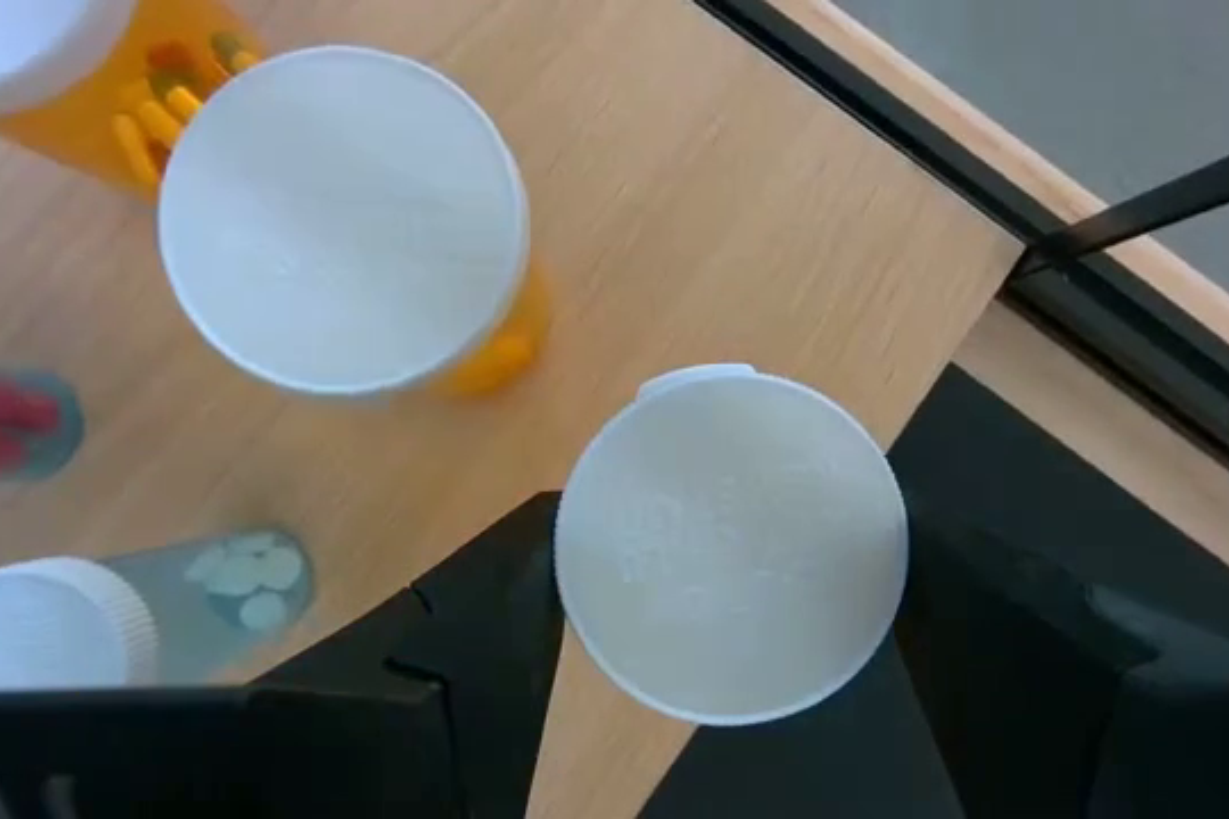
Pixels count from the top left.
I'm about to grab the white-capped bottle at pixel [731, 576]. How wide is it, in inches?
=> Approx. 1.8 in
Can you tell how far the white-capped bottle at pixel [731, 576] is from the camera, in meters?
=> Approx. 0.094 m
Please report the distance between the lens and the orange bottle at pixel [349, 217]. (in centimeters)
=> Approx. 9.1 cm
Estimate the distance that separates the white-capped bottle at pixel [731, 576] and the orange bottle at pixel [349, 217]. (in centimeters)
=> Approx. 6.5 cm
